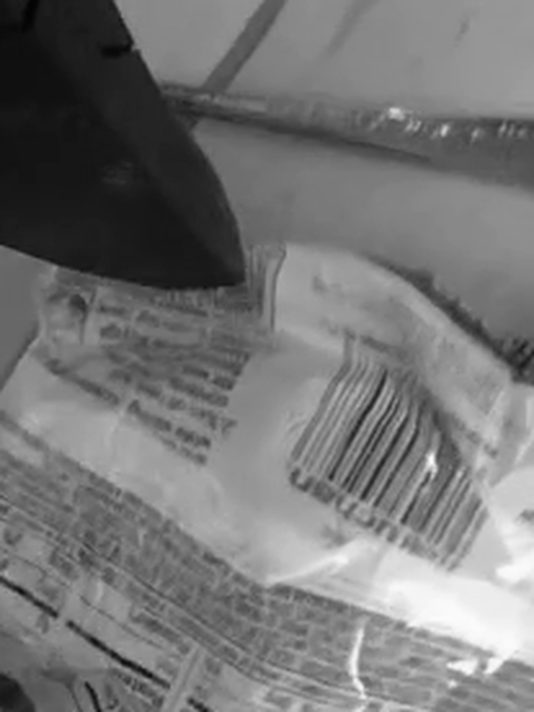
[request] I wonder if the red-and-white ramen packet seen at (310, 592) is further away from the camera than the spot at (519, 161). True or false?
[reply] false
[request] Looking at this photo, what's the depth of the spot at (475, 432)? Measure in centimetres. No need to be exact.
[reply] around 11cm
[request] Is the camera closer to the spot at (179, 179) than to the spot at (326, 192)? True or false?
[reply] true
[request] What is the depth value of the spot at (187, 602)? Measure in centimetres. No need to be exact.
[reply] around 12cm
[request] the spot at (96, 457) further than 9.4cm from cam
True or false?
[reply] true
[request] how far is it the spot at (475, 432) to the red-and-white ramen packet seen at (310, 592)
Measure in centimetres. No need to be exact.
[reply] around 3cm
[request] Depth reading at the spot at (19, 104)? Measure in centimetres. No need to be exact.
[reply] around 7cm
